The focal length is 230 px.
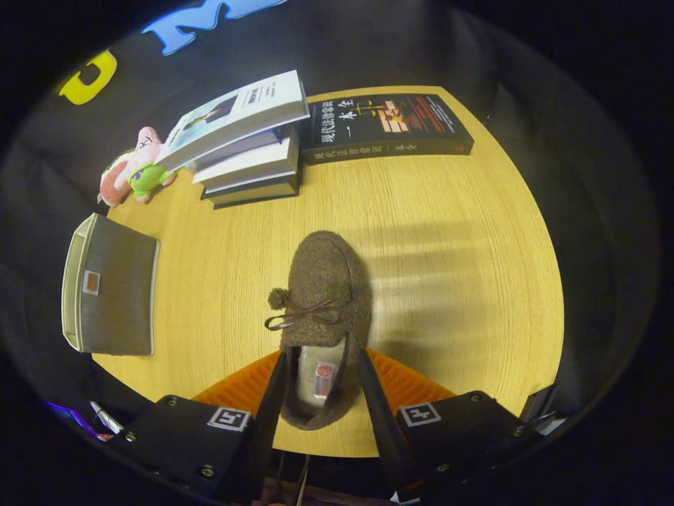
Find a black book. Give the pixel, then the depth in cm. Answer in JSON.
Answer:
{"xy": [387, 126], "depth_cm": 30.3}

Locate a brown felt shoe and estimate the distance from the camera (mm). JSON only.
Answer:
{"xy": [324, 281], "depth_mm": 209}

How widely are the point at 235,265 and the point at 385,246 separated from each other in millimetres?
214

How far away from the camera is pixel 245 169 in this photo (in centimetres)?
28.2

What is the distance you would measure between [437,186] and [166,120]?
74.8 cm

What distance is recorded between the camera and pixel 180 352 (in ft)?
0.966

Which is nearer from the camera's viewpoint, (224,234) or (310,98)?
(224,234)

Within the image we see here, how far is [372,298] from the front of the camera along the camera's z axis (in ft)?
0.844

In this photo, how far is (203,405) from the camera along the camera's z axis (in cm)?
6.1

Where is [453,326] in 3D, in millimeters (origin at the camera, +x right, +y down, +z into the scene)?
(132, 92, 224)

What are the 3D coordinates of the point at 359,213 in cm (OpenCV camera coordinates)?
(3.0, -6.0, 29.8)

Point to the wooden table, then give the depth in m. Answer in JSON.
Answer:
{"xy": [465, 232], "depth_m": 0.254}

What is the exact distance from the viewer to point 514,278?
21.9 cm

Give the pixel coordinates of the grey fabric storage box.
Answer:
(110,295)

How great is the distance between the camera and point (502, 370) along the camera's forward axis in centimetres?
18.6

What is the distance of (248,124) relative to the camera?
237 millimetres

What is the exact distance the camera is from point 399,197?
0.957 feet

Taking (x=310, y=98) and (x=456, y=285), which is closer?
(x=456, y=285)

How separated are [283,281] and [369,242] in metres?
0.124

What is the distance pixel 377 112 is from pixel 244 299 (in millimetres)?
403

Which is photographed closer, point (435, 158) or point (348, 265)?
point (348, 265)
